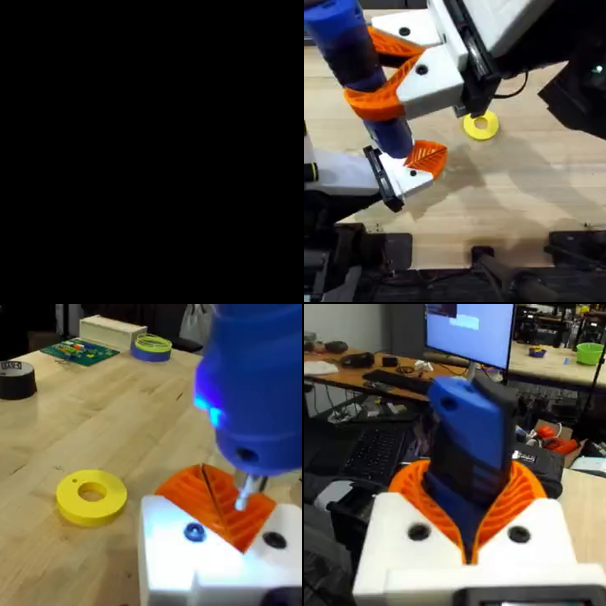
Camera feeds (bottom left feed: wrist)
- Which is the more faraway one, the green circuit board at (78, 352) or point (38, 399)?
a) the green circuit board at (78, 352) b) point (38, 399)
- a)
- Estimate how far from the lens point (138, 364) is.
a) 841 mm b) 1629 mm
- a)
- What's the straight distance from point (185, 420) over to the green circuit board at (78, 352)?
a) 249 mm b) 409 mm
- b)
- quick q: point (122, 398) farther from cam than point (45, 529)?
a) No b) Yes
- b)
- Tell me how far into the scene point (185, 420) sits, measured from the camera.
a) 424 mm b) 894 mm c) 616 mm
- c)
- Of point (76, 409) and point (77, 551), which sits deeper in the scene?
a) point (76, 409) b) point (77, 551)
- a)
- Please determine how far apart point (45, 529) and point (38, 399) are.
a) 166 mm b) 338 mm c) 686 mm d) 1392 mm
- b)
